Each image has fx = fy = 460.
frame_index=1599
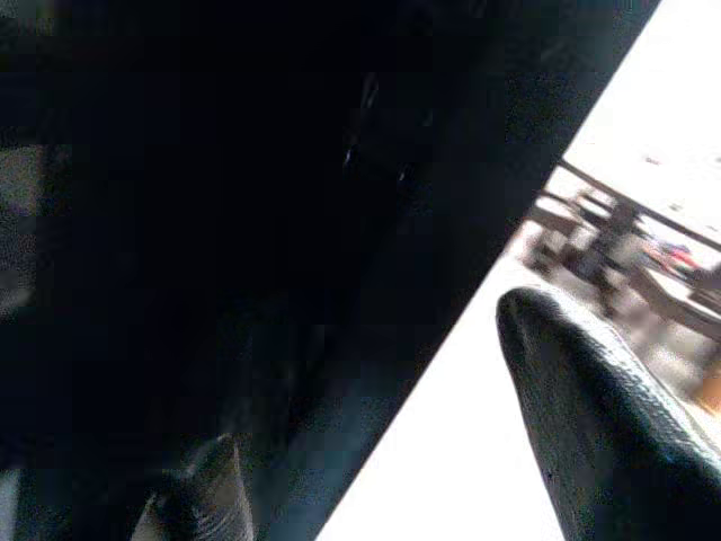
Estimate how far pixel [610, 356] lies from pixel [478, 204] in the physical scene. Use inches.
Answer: Close to 1.2 inches.
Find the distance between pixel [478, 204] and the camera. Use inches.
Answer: 2.9 inches, roughly.
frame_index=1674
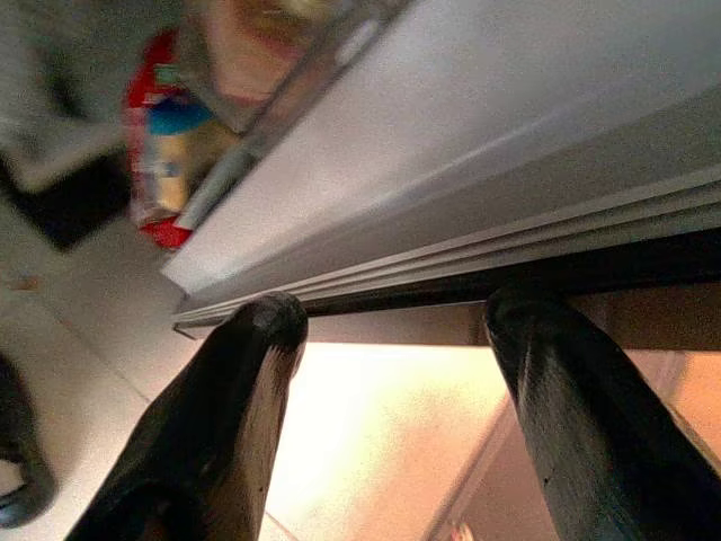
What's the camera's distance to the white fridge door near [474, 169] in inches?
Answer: Depth: 5.4 inches.
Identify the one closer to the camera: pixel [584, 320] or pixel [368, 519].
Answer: Looks like pixel [584, 320].
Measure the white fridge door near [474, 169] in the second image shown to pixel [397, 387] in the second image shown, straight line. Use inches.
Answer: 29.9 inches or so.
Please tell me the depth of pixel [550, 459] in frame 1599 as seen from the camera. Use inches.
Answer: About 3.1 inches.
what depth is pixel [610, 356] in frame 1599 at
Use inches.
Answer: It's roughly 2.7 inches from the lens.
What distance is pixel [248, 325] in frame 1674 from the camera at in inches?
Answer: It's roughly 3.1 inches from the lens.
